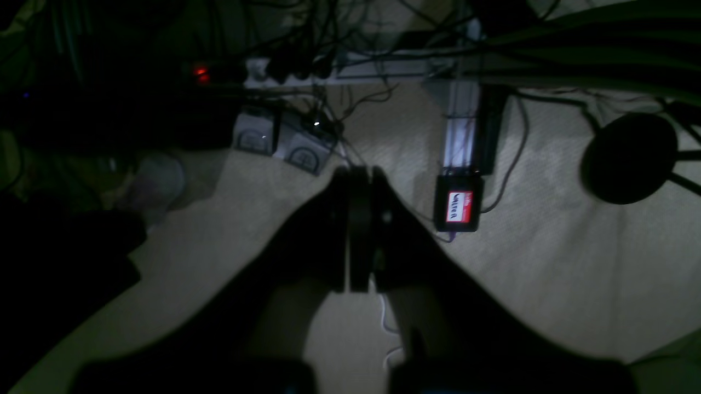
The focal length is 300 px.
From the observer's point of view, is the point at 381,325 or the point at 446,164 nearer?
the point at 446,164

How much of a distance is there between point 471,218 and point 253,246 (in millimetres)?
572

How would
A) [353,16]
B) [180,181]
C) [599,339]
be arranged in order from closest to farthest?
[353,16]
[180,181]
[599,339]

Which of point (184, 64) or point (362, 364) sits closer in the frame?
point (184, 64)

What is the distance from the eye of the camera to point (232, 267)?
85.2cm

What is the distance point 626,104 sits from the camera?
695mm

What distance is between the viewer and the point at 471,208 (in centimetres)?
68.9

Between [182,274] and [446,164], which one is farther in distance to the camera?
[182,274]

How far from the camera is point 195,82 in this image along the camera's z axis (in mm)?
610

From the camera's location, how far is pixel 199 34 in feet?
1.938

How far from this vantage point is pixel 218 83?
0.598 meters

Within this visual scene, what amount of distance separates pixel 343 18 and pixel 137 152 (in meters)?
0.561

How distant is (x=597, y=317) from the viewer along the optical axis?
0.911m

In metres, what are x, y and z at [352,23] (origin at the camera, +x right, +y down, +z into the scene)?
(-0.008, -0.332, 0.558)

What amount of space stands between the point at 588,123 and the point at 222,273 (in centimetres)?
104.2

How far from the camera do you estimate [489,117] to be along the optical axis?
620 millimetres

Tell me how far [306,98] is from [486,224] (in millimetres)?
581

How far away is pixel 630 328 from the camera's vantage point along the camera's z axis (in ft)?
3.017

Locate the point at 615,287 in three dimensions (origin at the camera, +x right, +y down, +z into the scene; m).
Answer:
(0.771, 0.261, 0.874)

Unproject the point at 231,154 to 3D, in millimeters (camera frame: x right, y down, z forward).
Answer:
(-307, -113, 731)

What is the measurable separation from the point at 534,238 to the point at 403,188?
1.354ft

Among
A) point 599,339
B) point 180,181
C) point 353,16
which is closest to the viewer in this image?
point 353,16

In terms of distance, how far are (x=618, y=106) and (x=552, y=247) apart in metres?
0.389
